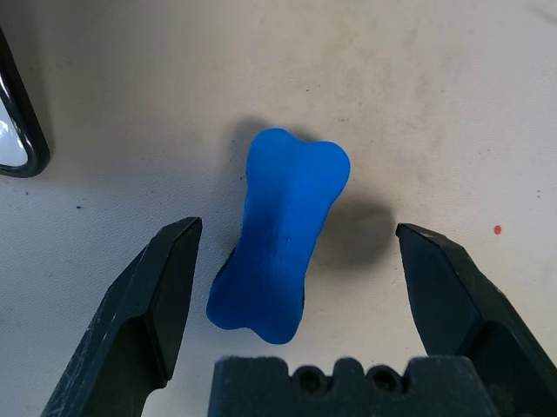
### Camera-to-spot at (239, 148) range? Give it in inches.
5.4

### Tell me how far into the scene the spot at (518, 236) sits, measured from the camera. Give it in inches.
5.5

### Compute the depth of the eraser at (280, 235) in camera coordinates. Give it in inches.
4.6

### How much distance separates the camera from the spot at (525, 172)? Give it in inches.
5.4

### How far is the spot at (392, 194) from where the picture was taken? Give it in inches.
5.5

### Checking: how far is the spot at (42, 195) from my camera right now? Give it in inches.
5.6

